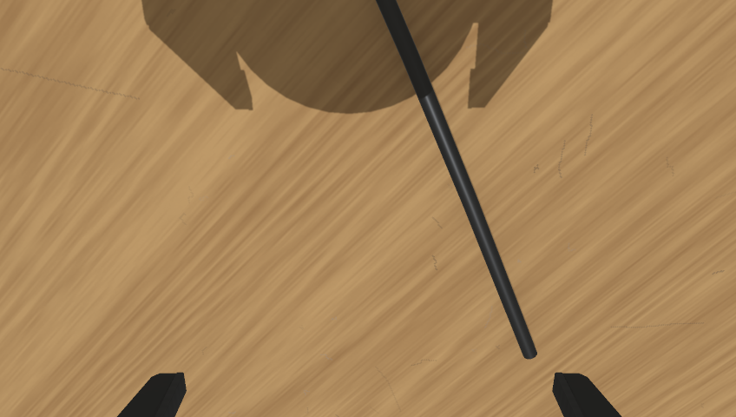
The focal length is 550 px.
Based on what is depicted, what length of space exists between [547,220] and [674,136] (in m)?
0.05

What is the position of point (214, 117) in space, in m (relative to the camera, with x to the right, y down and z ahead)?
(-0.054, -0.032, 0.194)

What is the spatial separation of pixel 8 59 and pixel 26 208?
55 millimetres

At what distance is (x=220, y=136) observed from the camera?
0.20 meters

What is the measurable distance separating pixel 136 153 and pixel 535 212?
5.92 inches

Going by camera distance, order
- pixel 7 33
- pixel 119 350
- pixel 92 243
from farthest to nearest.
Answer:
pixel 119 350, pixel 92 243, pixel 7 33

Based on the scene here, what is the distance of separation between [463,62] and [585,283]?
104mm

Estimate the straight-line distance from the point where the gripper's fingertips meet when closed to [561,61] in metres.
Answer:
0.14

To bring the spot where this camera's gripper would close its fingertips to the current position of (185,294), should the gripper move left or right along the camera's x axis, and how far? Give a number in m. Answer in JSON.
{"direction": "left", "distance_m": 0.074}

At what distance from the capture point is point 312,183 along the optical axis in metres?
0.20

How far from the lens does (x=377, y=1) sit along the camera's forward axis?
6.88 inches

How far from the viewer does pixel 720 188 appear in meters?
0.21

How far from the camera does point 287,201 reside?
0.678 feet

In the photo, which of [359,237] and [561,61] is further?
[359,237]

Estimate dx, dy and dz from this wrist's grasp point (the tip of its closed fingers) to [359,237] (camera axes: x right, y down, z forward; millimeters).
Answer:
(-3, -21, 109)

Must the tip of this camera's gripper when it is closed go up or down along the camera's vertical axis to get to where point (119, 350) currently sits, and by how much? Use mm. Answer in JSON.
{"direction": "down", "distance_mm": 28}

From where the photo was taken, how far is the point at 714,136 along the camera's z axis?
0.652 feet

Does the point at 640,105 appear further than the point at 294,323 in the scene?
No

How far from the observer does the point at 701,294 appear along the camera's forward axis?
0.23 meters

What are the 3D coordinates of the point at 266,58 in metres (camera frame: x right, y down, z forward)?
(-0.035, -0.051, 0.186)

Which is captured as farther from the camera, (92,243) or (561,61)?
(92,243)

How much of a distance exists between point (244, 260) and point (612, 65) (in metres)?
0.15

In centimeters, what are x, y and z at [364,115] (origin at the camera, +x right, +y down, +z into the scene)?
(-0.1, -3.3, 19.4)

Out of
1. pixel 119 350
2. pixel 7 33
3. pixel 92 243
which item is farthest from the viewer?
pixel 119 350

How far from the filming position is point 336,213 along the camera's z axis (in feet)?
0.69

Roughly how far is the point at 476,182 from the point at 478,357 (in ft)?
0.27

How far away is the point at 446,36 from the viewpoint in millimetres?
184
